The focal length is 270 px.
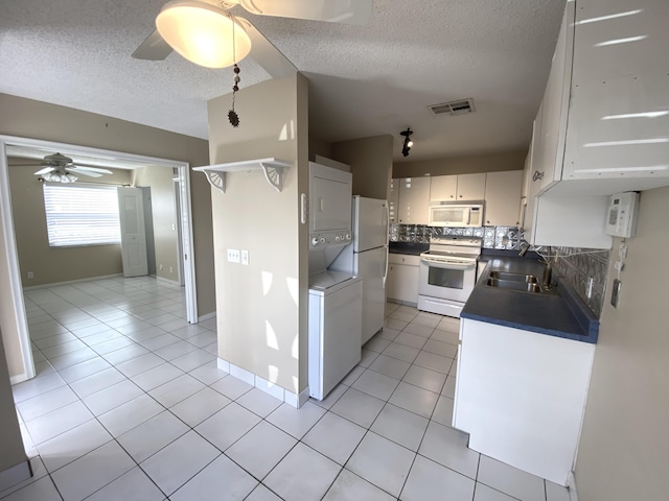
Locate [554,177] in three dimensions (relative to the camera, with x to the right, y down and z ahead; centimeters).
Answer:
(75, -25, 94)

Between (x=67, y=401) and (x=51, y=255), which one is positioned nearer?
(x=67, y=401)

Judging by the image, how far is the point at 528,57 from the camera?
166 cm

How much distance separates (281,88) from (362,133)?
4.70ft

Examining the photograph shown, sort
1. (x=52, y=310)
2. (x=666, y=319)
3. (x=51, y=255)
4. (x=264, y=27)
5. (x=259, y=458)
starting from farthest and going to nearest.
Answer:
(x=51, y=255)
(x=52, y=310)
(x=259, y=458)
(x=264, y=27)
(x=666, y=319)

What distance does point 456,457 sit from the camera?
170 centimetres

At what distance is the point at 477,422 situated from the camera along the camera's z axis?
173cm

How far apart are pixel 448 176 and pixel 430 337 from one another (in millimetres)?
2443

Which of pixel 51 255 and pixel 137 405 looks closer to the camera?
pixel 137 405

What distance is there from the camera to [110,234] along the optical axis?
20.4ft

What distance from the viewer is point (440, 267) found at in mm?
3955

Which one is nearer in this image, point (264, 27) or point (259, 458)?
point (264, 27)

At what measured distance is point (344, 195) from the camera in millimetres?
2492

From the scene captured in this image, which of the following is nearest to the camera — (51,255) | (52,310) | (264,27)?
(264,27)

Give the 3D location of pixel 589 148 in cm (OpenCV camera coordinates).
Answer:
(82, -33, 89)

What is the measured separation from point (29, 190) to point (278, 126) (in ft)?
20.0

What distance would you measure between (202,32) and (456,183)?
3.95 meters

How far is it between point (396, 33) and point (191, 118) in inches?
90.7

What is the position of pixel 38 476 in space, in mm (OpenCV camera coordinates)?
(-1678, 1281, 1550)

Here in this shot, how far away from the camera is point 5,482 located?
1.47 m

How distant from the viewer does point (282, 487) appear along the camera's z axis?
1.50 m

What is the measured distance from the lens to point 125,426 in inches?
75.8

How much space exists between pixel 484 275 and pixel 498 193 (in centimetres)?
179
